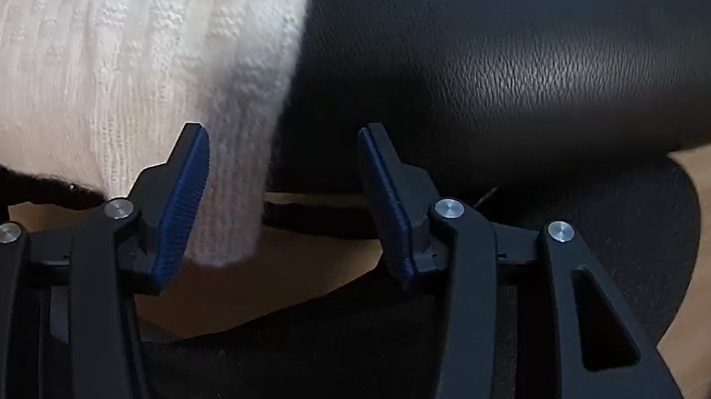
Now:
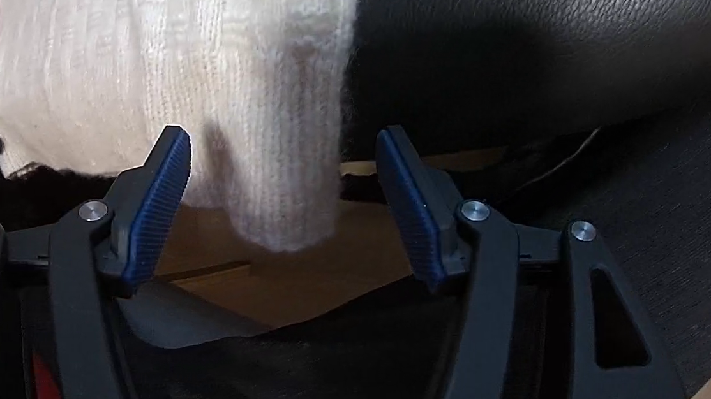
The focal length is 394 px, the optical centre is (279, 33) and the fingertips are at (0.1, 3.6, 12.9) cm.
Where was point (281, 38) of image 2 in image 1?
[227, 82]
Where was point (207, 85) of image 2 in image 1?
[153, 111]
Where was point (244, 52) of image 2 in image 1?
[192, 88]
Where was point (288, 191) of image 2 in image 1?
[218, 213]
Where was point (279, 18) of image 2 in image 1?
[228, 64]
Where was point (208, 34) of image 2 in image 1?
[160, 66]
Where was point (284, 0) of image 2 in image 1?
[234, 49]
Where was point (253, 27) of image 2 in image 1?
[203, 67]
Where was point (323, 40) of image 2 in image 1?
[263, 89]
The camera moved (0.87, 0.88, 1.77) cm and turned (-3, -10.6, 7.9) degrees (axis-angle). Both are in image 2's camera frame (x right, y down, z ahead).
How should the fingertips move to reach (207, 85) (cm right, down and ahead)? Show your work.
Match in image 1: (153, 111)
Lens distortion: too large to triangulate
Depth ≈ 14.5 cm
Right of the camera = (x - centre x) · depth / focal length = (207 - 279) · 14.5 / 394 = -2.6 cm
Down from the camera = (y - centre y) · depth / focal length = (85 - 33) · 14.5 / 394 = 1.9 cm
Offset = (right, down, depth) - fingertips = (-2.6, 1.9, 14.5) - (0.1, 3.6, 12.9) = (-2.7, -1.7, 1.6) cm
Between the fingers? no
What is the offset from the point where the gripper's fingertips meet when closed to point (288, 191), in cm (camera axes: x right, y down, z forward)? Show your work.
Match in image 1: (218, 213)
Lens distortion: too large to triangulate
Depth ≈ 12.8 cm
Right of the camera ≈ 0.3 cm
Down from the camera ≈ 5.4 cm
Offset = (right, down, depth) - fingertips = (0.3, 5.4, 12.8) - (0.1, 3.6, 12.9) = (0.2, 1.8, -0.1) cm
Between the fingers? maybe
